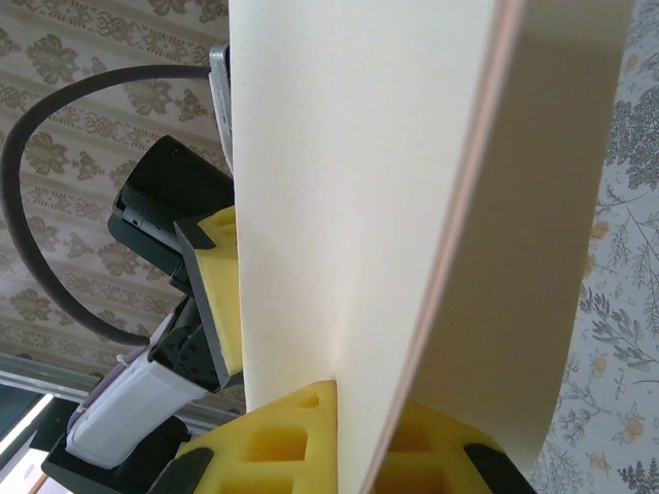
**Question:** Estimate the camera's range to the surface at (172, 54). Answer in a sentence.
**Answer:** The depth of the surface at (172, 54) is 578 millimetres.

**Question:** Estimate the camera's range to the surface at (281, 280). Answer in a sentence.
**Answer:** The depth of the surface at (281, 280) is 99 millimetres.

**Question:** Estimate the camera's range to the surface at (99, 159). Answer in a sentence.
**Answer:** The depth of the surface at (99, 159) is 626 millimetres.

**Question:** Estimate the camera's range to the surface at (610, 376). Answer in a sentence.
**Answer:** The depth of the surface at (610, 376) is 343 millimetres.

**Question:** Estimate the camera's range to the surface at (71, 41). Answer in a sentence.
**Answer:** The depth of the surface at (71, 41) is 568 millimetres.

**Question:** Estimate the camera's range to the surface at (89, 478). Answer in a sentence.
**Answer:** The depth of the surface at (89, 478) is 364 millimetres.

